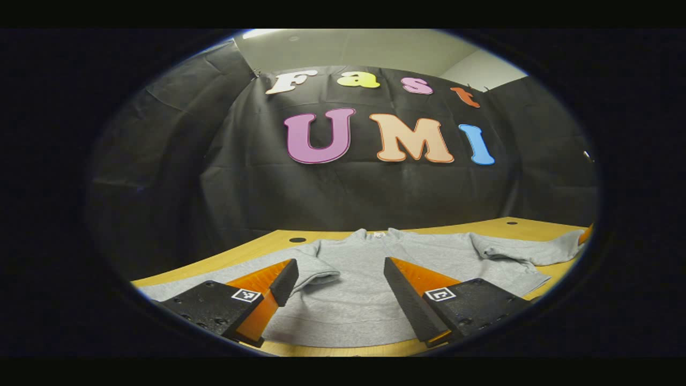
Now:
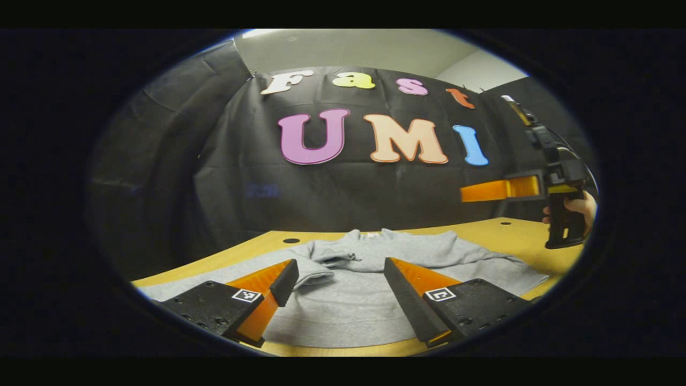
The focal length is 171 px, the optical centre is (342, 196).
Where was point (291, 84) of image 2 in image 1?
[295, 84]
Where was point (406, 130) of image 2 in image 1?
[412, 129]
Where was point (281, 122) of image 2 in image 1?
[287, 122]
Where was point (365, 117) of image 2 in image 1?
[371, 116]
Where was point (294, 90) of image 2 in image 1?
[299, 90]
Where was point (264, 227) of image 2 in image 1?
[271, 226]
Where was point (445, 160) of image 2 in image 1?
[451, 159]
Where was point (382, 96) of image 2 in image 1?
[388, 95]
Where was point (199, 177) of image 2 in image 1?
[205, 176]
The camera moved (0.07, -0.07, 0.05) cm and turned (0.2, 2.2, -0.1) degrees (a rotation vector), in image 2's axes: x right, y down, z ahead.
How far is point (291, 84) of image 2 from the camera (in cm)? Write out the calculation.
Same point in image 1: (295, 84)
Lens distortion: too large to triangulate
Depth by eye ≈ 68.7 cm
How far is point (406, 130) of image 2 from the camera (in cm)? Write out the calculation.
Same point in image 1: (412, 129)
Lens distortion: too large to triangulate
Depth by eye ≈ 67.1 cm
